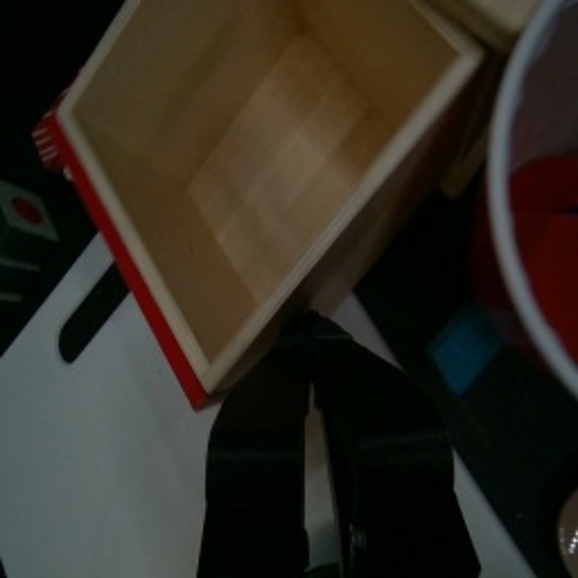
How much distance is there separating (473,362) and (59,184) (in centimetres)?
29.7

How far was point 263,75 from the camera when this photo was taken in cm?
22.1

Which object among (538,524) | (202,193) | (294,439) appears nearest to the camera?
(294,439)

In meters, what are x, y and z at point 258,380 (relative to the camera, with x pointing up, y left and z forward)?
(-0.018, 0.008, 0.093)

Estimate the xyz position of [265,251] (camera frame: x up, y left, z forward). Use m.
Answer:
(0.017, 0.014, 0.209)

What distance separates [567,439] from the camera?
0.529ft

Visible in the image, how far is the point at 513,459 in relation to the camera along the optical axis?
16.6 centimetres

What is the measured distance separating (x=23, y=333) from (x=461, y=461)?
0.981 ft

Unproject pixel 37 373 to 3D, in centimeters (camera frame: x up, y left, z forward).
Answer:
(-4.5, 18.1, 25.3)

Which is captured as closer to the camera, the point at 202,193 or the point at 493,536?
the point at 493,536

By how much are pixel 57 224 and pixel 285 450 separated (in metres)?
0.267

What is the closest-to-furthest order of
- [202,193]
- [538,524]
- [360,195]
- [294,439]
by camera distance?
[294,439] → [360,195] → [538,524] → [202,193]

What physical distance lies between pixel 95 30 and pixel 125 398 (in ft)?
0.720

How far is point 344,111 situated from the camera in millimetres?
206

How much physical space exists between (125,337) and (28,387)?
87 mm

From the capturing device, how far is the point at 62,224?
26.4cm

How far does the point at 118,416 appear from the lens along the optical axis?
0.751 feet

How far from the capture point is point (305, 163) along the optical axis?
0.209m

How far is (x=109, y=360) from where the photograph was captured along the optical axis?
0.776 ft

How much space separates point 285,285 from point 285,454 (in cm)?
5.2

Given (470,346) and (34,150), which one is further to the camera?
(34,150)

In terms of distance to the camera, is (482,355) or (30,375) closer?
(482,355)

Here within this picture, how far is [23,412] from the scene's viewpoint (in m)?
0.253
